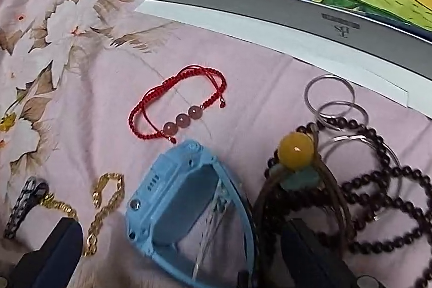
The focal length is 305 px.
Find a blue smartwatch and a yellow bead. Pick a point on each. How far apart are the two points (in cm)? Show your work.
Blue smartwatch: at (187, 213), depth ≈ 13.8 cm
Yellow bead: at (296, 148), depth ≈ 13.3 cm
Difference across the image ≈ 5.8 cm
Depth difference = 13.8 - 13.3 = 0.5 cm
Distance = √(difference across the image² + depth difference²) = √(5.8² + 0.5²) = 5.8 cm
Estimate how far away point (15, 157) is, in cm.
20.9
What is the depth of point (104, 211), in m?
0.169
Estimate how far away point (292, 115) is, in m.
0.159
